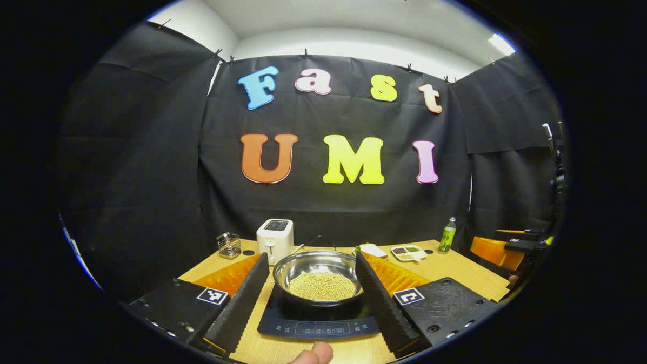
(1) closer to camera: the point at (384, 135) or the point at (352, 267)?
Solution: the point at (352, 267)
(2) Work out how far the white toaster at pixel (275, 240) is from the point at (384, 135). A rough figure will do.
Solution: approximately 87 centimeters
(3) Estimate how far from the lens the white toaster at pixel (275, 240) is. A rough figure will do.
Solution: approximately 57 centimeters
